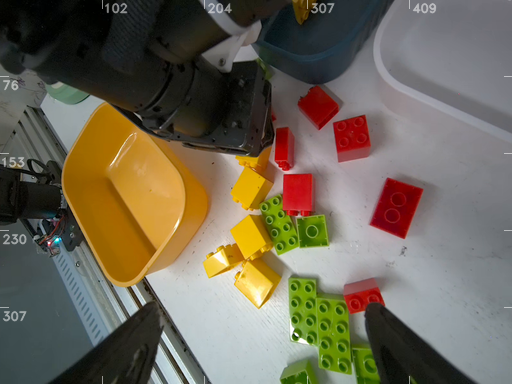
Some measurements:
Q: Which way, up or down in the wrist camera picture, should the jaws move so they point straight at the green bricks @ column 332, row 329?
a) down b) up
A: a)
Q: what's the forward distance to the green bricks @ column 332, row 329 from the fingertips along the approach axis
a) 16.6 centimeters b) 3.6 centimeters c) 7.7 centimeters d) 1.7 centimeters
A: c)
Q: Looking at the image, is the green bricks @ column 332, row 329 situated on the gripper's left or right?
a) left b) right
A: b)
